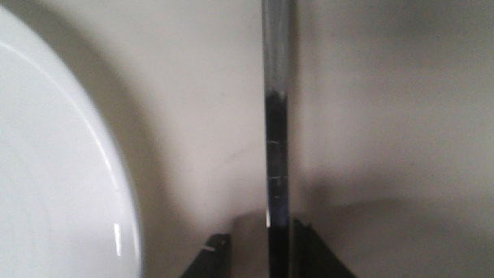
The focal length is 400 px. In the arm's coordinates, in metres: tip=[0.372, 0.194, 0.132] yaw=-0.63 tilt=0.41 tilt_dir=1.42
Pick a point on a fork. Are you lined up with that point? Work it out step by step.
Fork: at (276, 130)
Going straight down, the gripper lands at: (273, 254)
Offset right in the image ≈ 0.002 m
Offset up in the image ≈ 0.040 m
Image right, in the arm's axes = (cos(yaw), sin(yaw)) = (cos(-0.63), sin(-0.63)) = (0.808, -0.589)
Image up, in the arm's axes = (-sin(yaw), cos(yaw)) = (0.589, 0.808)
Move = offset right × image right + offset up × image up = 0.002 × (0.808, -0.589) + 0.040 × (0.589, 0.808) = (0.025, 0.031) m
Target = tip + move = (0.372, 0.194) + (0.025, 0.031) = (0.397, 0.225) m
Distance to move = √(0.025² + 0.031²) = 0.040 m
Lined up (within 0.02 m)? 0.040 ≥ 0.02, so no
